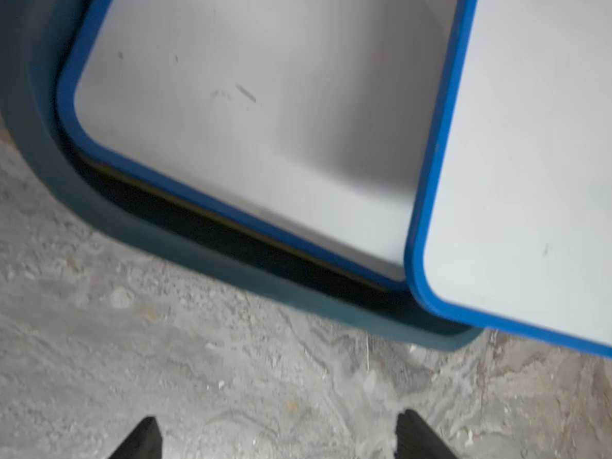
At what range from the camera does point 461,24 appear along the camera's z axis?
0.427ft

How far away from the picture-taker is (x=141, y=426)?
8.4 cm

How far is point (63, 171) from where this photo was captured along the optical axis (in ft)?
0.286

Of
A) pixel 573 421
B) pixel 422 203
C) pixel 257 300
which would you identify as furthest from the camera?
pixel 573 421

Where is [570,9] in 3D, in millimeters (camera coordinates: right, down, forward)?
(108, -85, 152)

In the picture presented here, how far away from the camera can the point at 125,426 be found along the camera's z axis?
6.30 inches

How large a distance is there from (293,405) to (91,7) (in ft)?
0.699

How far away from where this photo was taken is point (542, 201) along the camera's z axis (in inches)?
5.72

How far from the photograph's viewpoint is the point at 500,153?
0.138 meters

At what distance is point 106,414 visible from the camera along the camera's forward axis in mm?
155

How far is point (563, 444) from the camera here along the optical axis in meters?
0.427

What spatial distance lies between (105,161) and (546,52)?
0.179 metres

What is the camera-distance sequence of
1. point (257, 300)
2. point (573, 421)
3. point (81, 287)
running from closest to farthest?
point (81, 287) → point (257, 300) → point (573, 421)

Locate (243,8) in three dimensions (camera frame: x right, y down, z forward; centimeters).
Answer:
(-2.8, -9.2, 15.2)

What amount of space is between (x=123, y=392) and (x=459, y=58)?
0.195 meters

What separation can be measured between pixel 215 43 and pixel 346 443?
24.0cm

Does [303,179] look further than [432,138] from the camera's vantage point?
Yes

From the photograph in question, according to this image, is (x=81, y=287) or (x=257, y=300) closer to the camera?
(x=81, y=287)

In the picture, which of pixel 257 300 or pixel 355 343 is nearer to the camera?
pixel 257 300

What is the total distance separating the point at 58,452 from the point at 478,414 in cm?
32.8

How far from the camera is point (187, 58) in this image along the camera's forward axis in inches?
5.51

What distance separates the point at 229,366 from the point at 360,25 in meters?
0.185

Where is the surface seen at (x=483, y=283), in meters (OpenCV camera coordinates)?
(0.064, 0.019, 0.133)
